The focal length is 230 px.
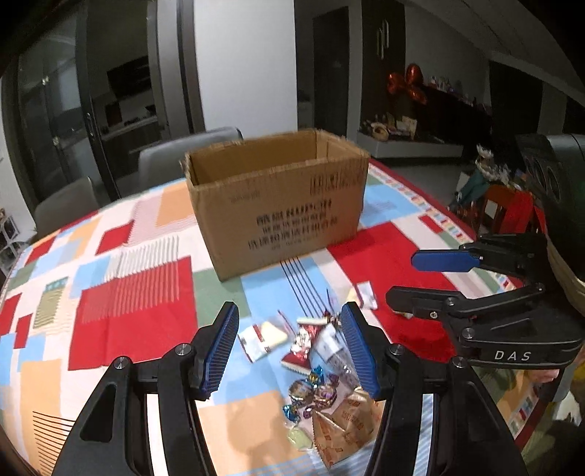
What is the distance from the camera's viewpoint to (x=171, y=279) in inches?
12.41

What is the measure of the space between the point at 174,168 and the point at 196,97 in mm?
727

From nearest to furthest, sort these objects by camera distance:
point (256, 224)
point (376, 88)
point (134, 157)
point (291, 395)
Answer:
point (291, 395)
point (256, 224)
point (376, 88)
point (134, 157)

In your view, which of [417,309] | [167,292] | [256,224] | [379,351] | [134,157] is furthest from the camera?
[134,157]

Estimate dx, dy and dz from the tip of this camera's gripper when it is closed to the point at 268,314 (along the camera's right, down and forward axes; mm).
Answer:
(-27, 46, 141)

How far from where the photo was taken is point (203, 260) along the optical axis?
1.127 ft

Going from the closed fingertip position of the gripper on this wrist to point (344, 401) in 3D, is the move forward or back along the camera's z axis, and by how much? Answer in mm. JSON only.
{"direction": "forward", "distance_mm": 39}

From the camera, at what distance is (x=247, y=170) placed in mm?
360

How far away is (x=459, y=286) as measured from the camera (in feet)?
0.92

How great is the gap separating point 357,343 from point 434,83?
134.57 inches

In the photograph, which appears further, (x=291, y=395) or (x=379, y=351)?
(x=291, y=395)

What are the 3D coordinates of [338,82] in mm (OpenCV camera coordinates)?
(626, -2155, 2274)

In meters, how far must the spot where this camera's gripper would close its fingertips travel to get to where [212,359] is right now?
0.06

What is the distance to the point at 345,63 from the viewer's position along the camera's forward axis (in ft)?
6.49

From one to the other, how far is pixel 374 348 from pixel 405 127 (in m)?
2.85

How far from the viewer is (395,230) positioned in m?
0.39

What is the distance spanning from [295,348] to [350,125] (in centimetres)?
283.9

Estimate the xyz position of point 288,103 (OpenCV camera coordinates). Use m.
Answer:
(-0.008, -0.918, 1.203)

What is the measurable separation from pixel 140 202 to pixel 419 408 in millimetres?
670

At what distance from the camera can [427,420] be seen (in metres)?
0.15

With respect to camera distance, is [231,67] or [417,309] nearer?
[417,309]

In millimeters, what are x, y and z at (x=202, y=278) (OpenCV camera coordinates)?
(-130, 44, 316)

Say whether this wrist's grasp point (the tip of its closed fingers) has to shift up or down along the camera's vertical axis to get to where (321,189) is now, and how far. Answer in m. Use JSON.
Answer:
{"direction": "up", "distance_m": 0.108}

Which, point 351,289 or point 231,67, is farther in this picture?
point 231,67

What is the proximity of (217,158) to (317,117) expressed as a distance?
11.224ft

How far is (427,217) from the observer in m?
0.42

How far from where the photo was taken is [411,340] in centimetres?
23.2
